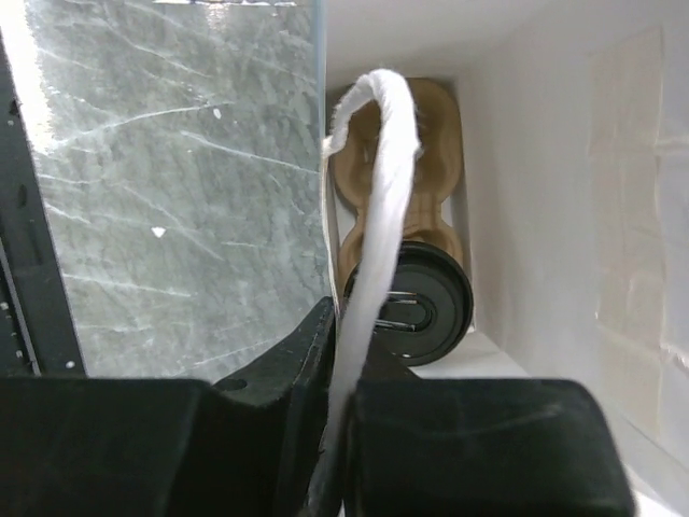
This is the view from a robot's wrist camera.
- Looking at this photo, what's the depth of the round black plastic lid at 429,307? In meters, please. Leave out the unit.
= 0.259
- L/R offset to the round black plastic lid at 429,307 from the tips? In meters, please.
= right 0.051
